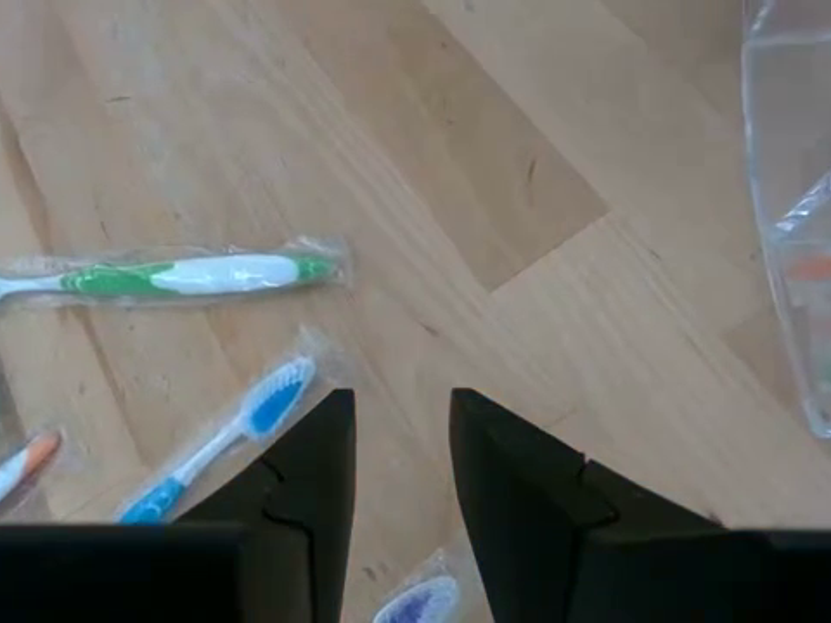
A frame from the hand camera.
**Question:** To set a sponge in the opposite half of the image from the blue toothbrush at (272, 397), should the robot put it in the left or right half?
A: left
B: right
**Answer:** B

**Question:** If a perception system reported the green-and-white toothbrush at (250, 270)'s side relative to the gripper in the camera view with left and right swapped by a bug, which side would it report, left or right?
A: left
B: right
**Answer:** B

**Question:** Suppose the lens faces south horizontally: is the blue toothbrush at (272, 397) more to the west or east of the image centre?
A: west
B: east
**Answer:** B

